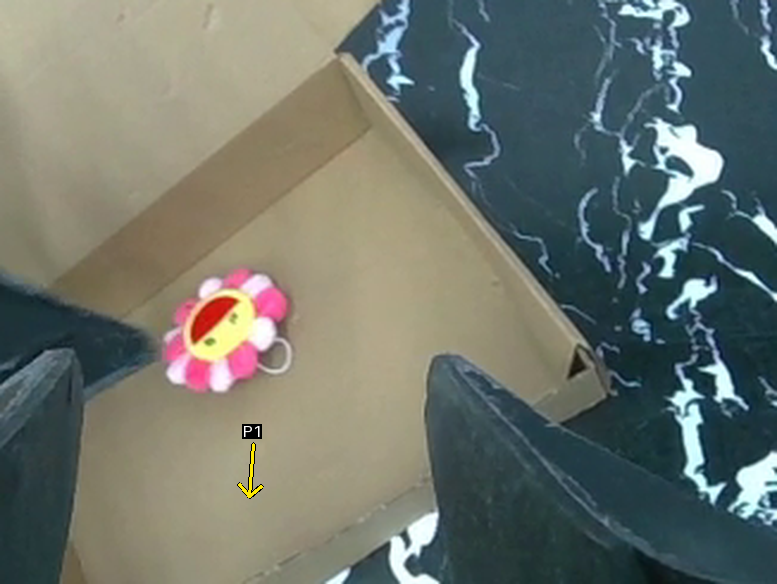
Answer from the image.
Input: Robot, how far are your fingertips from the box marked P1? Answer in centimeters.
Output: About 30.0 centimetres.
